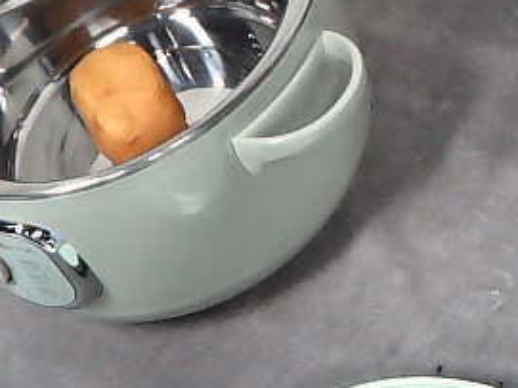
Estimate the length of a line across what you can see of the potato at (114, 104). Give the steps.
True span ≈ 5.0 cm
Opposite edges: (84, 122), (163, 76)
Span in pixels = √((163 − 84)² + (122 − 76)²) = 91 px
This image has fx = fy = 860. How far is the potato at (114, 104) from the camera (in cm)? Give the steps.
Depth = focal length × true span / span in pixels = 860 × 5.0 / 91 = 47.3 cm
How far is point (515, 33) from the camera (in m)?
0.515
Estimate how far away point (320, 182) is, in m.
0.422
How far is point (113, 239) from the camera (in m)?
0.404
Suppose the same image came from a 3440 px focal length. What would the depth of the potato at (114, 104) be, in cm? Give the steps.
Depth = focal length × true span / span in pixels = 3440 × 5.0 / 91 = 189.0 cm
